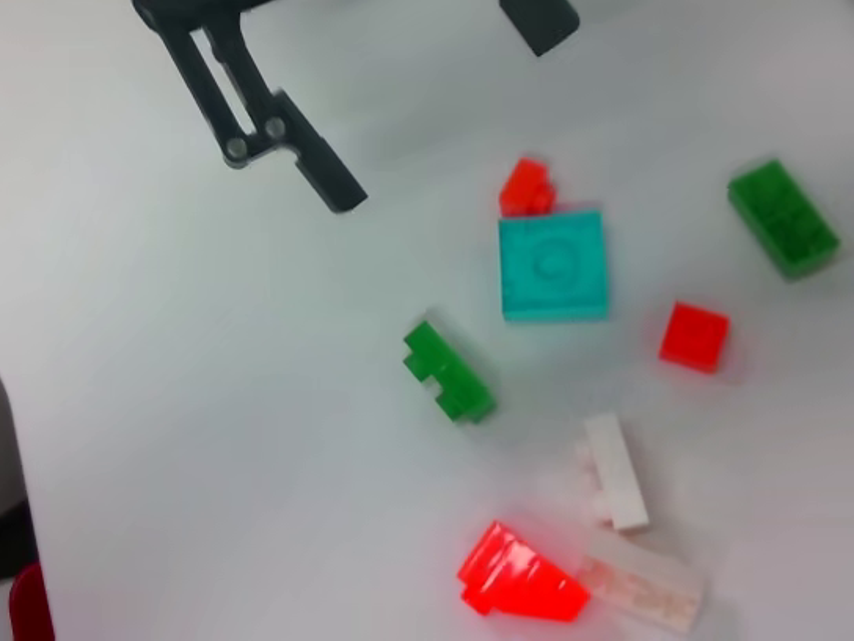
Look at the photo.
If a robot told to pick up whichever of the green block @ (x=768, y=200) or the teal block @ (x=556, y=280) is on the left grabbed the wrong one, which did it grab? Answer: The green block
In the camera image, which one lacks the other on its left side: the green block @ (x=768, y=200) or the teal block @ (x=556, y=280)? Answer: The teal block
